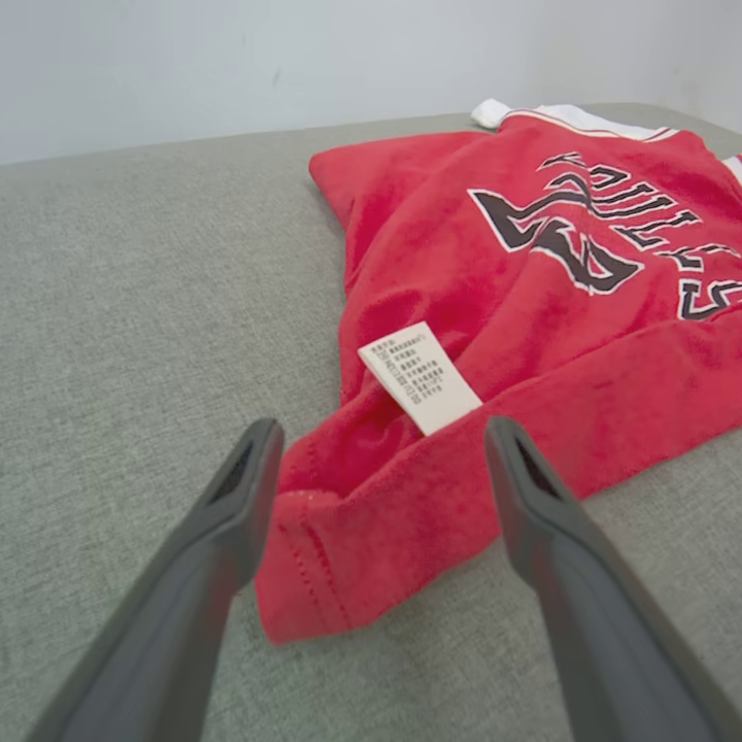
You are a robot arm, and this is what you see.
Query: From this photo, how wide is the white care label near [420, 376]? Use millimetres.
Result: That'd be about 31 millimetres.
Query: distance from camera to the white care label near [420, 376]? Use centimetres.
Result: Roughly 14 centimetres.
